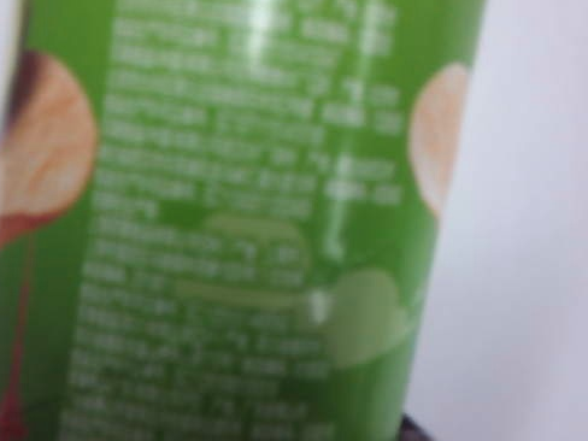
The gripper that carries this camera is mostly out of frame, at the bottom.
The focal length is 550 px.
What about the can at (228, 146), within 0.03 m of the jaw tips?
no
